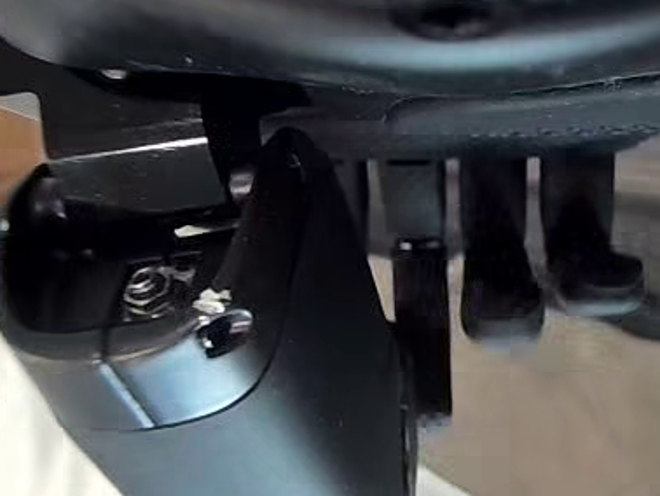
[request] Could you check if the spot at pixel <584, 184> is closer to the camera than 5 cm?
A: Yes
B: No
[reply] B
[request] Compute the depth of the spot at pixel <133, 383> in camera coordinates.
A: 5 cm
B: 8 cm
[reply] A
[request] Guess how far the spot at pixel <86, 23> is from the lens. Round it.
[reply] 5 cm.
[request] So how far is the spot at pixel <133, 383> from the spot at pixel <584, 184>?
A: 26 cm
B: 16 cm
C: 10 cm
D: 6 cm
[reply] C
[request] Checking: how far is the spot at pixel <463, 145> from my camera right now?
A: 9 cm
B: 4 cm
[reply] A
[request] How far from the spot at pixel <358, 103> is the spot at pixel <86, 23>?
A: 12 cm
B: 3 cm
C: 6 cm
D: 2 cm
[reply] B
